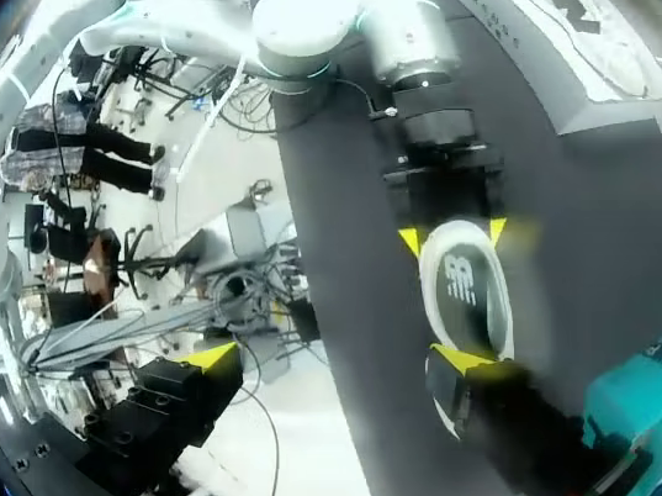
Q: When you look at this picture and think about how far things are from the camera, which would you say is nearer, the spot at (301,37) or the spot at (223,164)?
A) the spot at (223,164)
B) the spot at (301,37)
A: B) the spot at (301,37)
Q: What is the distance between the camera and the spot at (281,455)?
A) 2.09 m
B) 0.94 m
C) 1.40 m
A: C) 1.40 m
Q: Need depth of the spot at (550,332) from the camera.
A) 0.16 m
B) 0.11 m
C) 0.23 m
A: C) 0.23 m
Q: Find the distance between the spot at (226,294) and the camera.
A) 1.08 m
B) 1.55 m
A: A) 1.08 m
